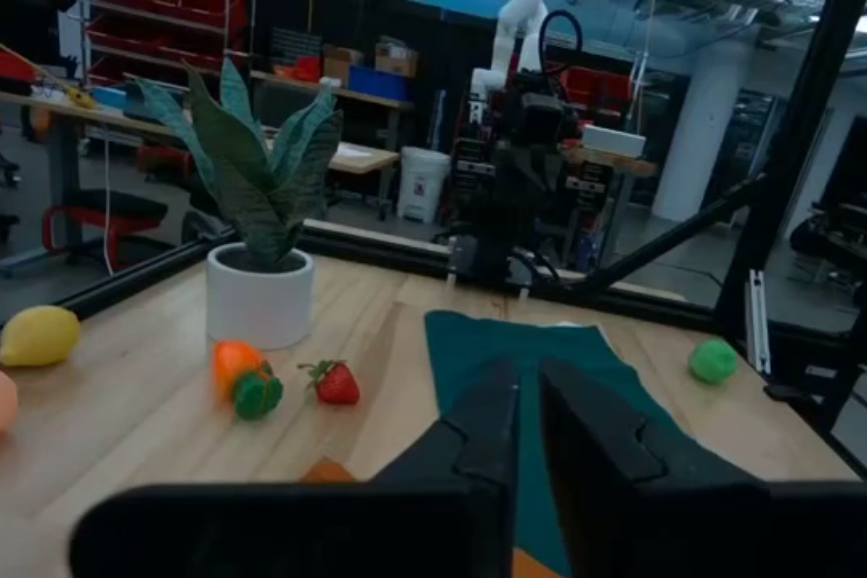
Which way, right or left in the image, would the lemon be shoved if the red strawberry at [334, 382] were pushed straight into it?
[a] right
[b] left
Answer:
[b]
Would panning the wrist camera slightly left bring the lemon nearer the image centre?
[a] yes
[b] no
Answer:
[a]
